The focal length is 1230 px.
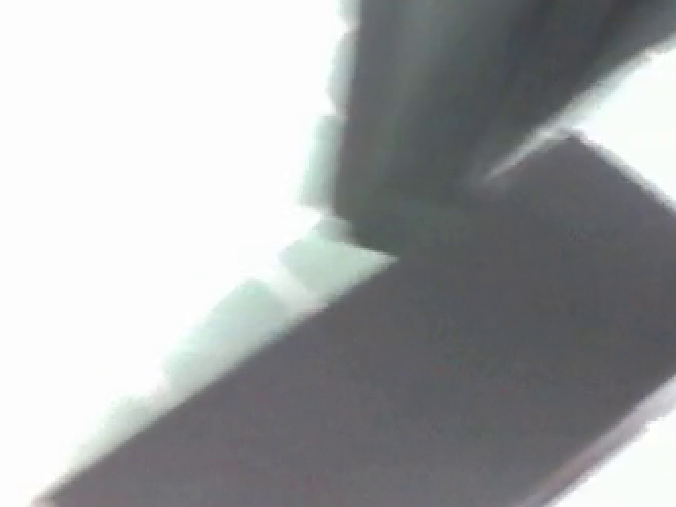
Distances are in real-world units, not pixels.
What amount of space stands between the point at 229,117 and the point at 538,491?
140 mm

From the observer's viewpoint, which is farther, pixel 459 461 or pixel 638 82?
pixel 638 82

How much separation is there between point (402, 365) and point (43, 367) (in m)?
0.096

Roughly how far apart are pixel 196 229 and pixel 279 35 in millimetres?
68

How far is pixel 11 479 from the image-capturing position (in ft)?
0.996

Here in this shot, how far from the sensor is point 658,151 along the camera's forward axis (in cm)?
35.9

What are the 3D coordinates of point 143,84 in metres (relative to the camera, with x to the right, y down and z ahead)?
(-0.056, -0.049, 0.353)

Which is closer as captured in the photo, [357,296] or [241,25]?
[357,296]

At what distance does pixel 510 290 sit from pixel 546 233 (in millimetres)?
21

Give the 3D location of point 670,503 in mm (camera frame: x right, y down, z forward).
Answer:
(84, 64, 315)

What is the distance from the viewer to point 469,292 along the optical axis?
0.296 meters

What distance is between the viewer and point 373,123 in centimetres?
20.0

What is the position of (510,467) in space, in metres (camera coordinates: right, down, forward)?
(0.039, 0.048, 0.280)

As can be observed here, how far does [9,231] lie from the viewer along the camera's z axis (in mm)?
331

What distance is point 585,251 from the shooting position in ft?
1.016

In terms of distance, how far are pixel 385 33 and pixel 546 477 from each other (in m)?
0.132

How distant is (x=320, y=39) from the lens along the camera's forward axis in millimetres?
366

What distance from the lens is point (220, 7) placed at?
1.204ft

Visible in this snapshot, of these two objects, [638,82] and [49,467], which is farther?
[638,82]

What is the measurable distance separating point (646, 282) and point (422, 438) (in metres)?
0.074

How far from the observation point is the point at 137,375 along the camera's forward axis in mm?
317
